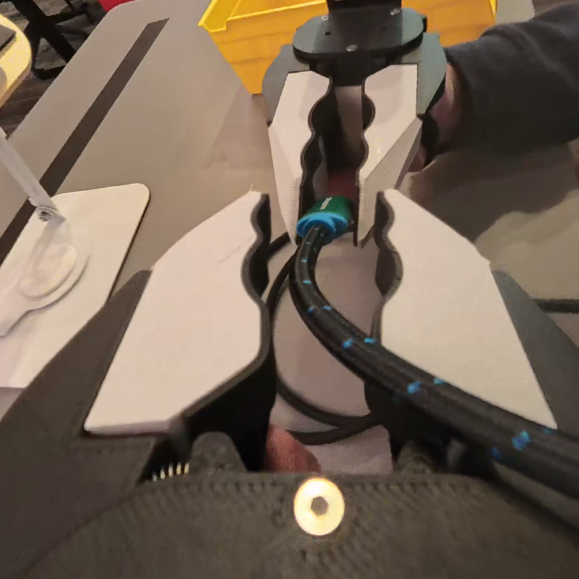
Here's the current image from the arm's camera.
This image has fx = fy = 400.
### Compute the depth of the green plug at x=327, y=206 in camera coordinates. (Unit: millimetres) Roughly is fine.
149

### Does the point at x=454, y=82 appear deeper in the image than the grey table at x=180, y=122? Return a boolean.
False

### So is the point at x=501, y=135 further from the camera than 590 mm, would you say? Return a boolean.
False

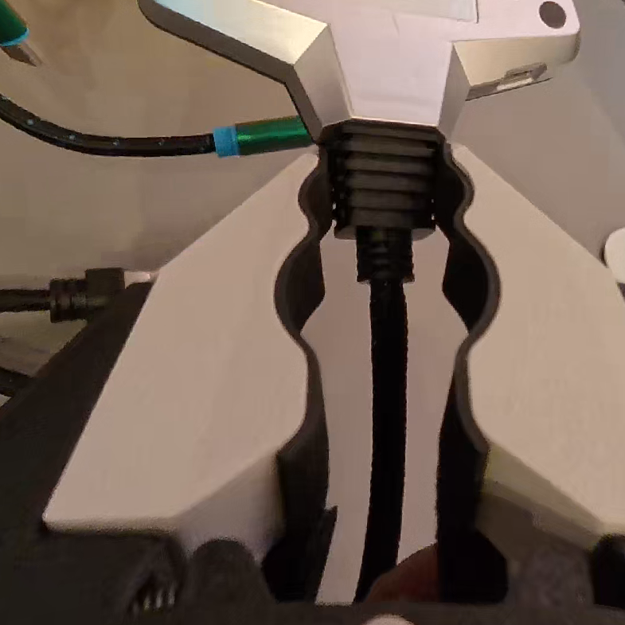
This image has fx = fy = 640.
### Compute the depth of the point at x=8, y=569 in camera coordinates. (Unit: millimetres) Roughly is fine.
67

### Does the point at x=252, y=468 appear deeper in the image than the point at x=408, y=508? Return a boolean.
False

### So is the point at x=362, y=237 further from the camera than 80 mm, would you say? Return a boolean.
True

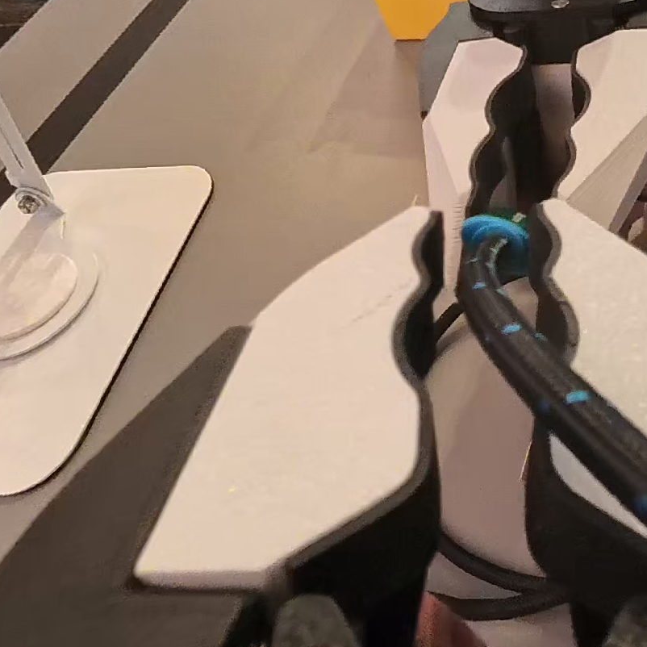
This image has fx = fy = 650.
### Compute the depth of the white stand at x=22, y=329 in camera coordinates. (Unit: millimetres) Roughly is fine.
432

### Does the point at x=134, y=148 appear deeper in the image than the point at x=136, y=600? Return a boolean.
True

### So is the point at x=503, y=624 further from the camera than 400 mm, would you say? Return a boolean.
False

